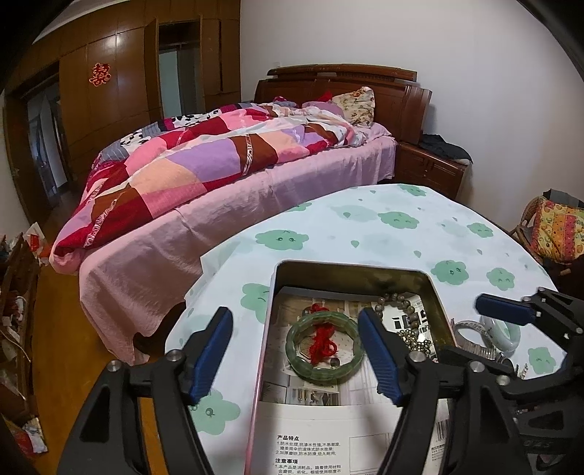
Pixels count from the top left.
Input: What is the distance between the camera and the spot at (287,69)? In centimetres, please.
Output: 186.4
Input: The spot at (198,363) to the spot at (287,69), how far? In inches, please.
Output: 107.1
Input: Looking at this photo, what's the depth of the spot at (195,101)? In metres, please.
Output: 2.429
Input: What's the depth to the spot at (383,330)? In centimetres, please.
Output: 9.0
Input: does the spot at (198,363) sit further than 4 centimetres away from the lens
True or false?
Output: True.
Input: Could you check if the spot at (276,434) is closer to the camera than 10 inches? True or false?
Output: True.
